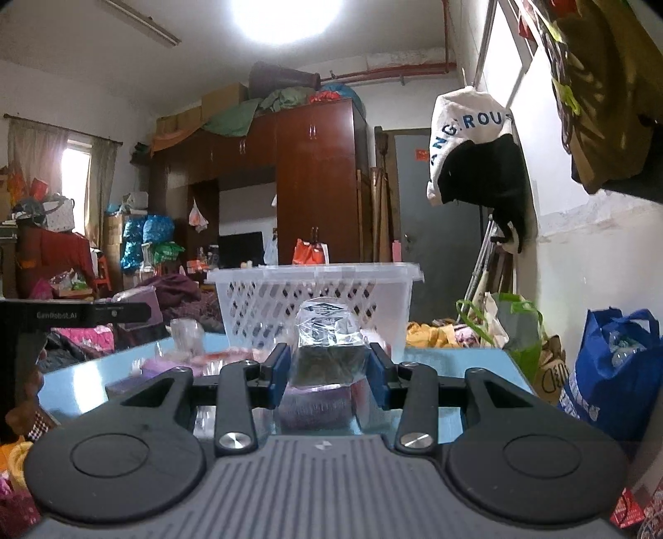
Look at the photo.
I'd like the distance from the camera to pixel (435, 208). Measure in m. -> 2.66
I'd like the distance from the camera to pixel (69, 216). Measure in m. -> 2.29
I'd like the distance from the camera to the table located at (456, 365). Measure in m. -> 0.36
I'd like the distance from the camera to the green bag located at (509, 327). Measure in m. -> 0.74
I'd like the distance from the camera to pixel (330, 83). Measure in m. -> 2.91
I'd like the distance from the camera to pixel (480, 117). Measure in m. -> 1.25
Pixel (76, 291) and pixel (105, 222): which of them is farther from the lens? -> pixel (105, 222)
